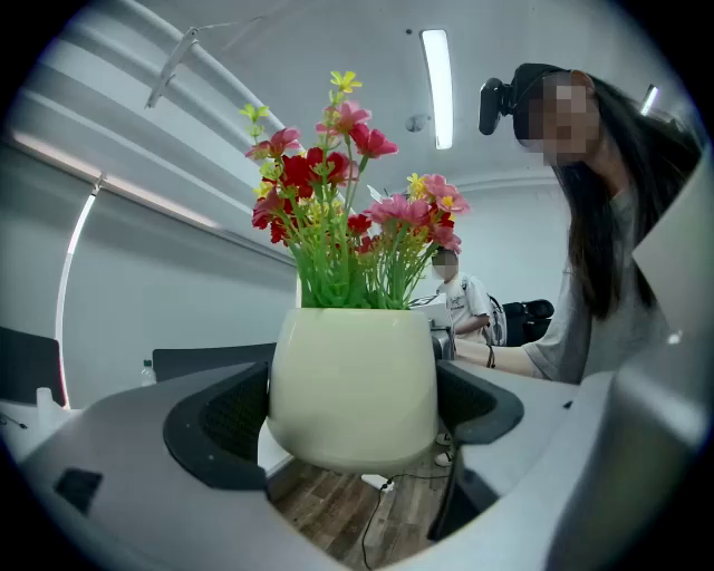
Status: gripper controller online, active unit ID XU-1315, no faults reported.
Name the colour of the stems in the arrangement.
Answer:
The stems are green.
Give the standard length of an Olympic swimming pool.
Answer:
50 metres
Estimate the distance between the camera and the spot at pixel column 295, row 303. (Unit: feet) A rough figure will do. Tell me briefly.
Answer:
Somewhere near 5 feet.
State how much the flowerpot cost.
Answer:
I can't tell the flowerpot's price from the photo.
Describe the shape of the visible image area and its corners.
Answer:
Round fisheye view, black corners
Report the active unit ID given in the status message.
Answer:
XU-1315
